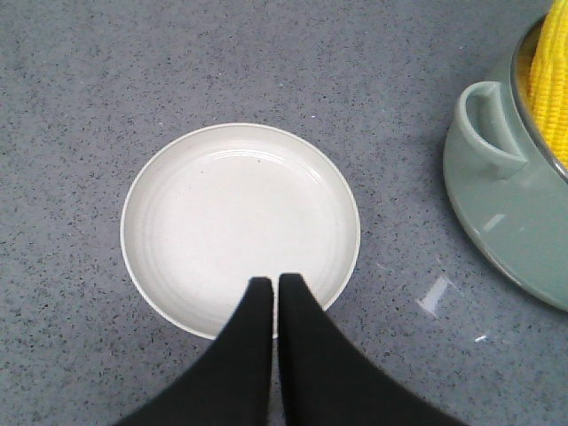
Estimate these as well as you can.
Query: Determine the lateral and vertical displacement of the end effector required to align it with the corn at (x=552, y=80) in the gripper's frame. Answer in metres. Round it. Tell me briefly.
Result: You'd move 0.20 m to the right and 0.03 m up.
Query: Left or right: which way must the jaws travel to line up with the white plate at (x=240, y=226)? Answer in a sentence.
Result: With respect to the fingers, the white plate at (x=240, y=226) is located on the left.
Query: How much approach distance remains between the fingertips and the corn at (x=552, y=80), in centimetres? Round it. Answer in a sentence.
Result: The approach-axis offset between the TCP and the corn at (x=552, y=80) is 22 cm.
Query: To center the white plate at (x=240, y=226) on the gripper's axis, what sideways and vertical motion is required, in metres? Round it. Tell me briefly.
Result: Move 0.02 m to the left and 0.09 m down.
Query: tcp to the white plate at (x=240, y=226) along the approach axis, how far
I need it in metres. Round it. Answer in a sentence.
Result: The approach-axis offset between the TCP and the white plate at (x=240, y=226) is 0.24 m.
